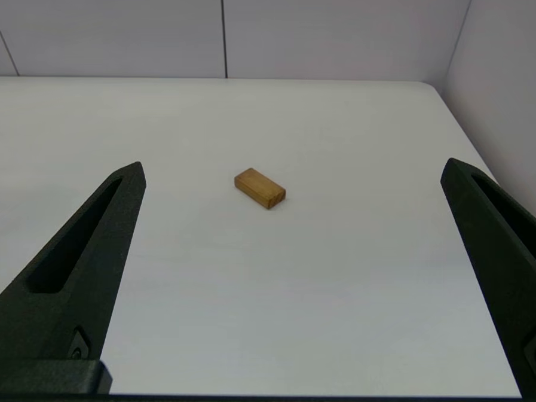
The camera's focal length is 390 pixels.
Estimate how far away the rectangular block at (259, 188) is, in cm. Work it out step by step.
True size ≈ 6.1 cm
Opposite edges: (238, 174), (280, 202)
Size in the image = √((280 − 238)² + (202 − 174)²) = 50 px
Depth = focal length × true size / size in the image = 390 × 6.1 / 50 = 47.6 cm
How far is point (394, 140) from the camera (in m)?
0.544
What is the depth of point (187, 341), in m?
0.313
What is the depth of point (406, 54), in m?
0.664
